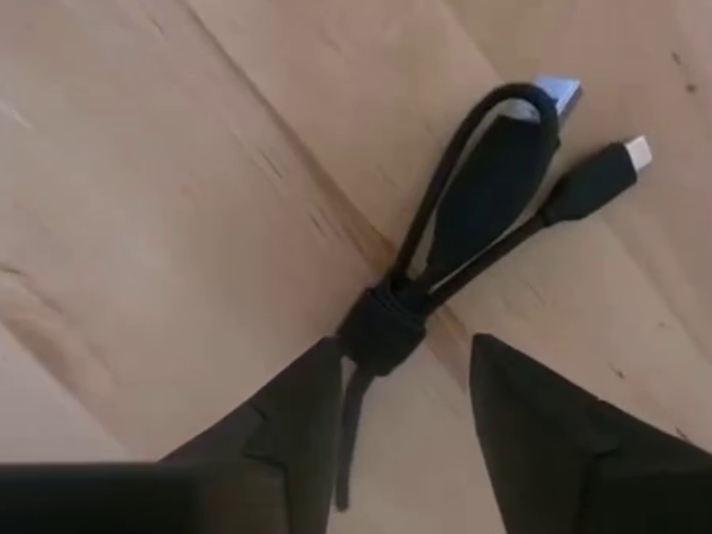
<question>How far does the camera sit from pixel x=528, y=131 (centimetres)? Leave out the unit.</question>
<answer>10.9</answer>
<question>Estimate depth: pixel x=619, y=5. (in centimetres) Leave out the unit.</question>
<answer>11.6</answer>
<question>distance from camera to pixel x=575, y=511 (centimetres)? Leave out the unit.</question>
<answer>6.5</answer>
